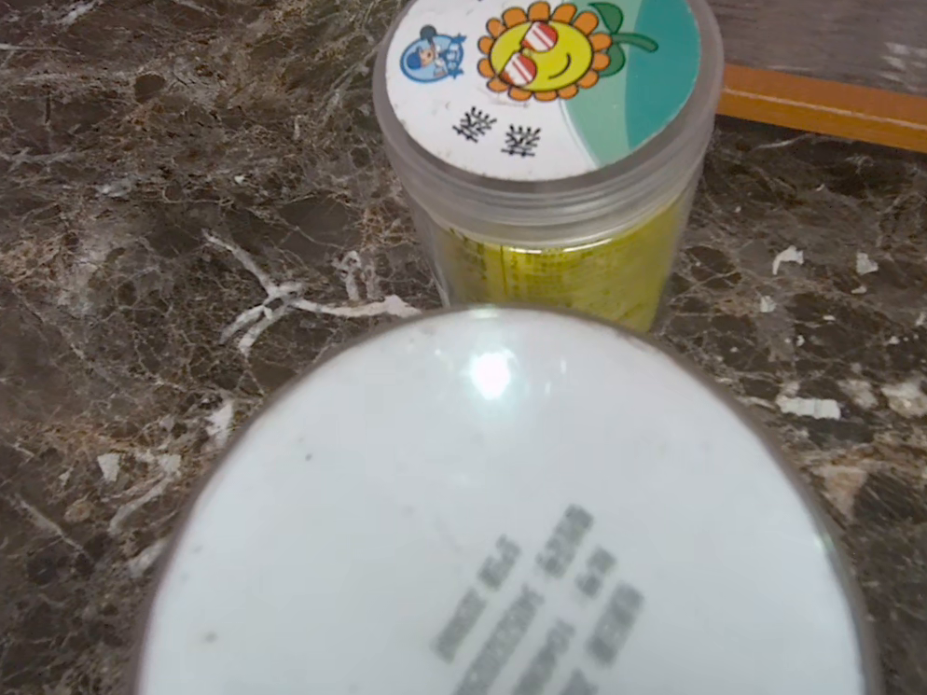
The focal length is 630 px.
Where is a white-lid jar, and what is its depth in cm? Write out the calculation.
Pixel: (491, 609)
Edge pixels: (151, 607), (863, 607)
Apparent span = 863 − 151 = 712 px
Real span ≈ 7.6 cm
Distance from the camera = focal length × real span ÷ apparent span = 630 × 7.6 ÷ 712 = 6.7 cm
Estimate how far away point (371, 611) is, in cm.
6.8
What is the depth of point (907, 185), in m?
0.221
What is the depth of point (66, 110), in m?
0.289
